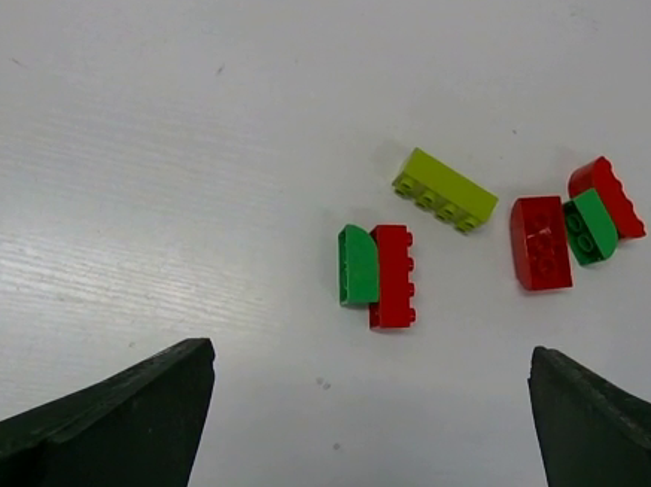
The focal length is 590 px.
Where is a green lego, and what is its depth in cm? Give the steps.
Location: (592, 231)
Opposite edges: (574, 199), (604, 260)
Apparent span = √((604 - 574)² + (260 - 199)²) = 68 px
Physical span ≈ 4.6 cm
Distance from the camera = focal length × physical span / apparent span = 590 × 4.6 / 68 = 39.9 cm
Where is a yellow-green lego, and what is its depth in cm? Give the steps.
Location: (426, 182)
Opposite edges: (402, 167), (487, 219)
Apparent span = √((487 - 402)² + (219 - 167)²) = 100 px
Physical span ≈ 6.4 cm
Distance from the camera = focal length × physical span / apparent span = 590 × 6.4 / 100 = 37.8 cm
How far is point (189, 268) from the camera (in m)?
0.358
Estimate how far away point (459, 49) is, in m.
0.416
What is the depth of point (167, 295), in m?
0.353
